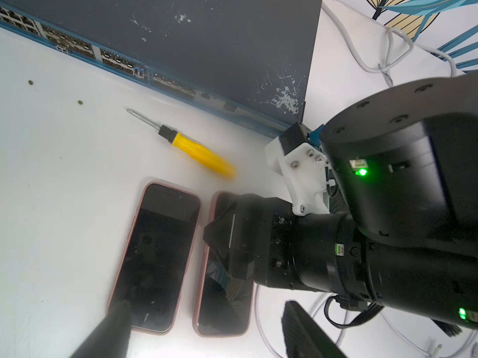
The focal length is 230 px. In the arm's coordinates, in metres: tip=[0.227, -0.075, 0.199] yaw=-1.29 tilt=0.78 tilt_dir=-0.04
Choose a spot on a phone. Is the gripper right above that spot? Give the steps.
Phone: at (161, 238)
Spot straight below the gripper: (158, 268)
Offset right in the image ≈ 0.003 m
Offset up in the image ≈ 0.030 m
Image right, in the arm's axes = (cos(yaw), sin(yaw)) = (cos(-1.29), sin(-1.29)) = (0.277, -0.961)
Image up, in the arm's axes = (-sin(yaw), cos(yaw)) = (0.961, 0.277)
Move = offset right × image right + offset up × image up = 0.003 × (0.277, -0.961) + 0.030 × (0.961, 0.277) = (0.030, 0.005) m
Goal = tip + move = (0.227, -0.075) + (0.030, 0.005) = (0.257, -0.070) m
Length of the move = √(0.030² + 0.005²) = 0.030 m
Lined up (within 0.02 m)? 0.030 ≥ 0.02, so no
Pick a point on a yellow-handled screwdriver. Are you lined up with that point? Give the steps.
Yellow-handled screwdriver: at (198, 152)
Spot straight below the gripper: (158, 268)
Offset right in the image ≈ 0.043 m
Offset up in the image ≈ 0.131 m
Image right, in the arm's axes = (cos(yaw), sin(yaw)) = (cos(-1.29), sin(-1.29)) = (0.277, -0.961)
Image up, in the arm's axes = (-sin(yaw), cos(yaw)) = (0.961, 0.277)
Move = offset right × image right + offset up × image up = 0.043 × (0.277, -0.961) + 0.131 × (0.961, 0.277) = (0.138, -0.005) m
Goal = tip + move = (0.227, -0.075) + (0.138, -0.005) = (0.365, -0.080) m
Length of the move = √(0.138² + (-0.005)²) = 0.138 m
Lined up (within 0.02 m)? 0.138 ≥ 0.02, so no
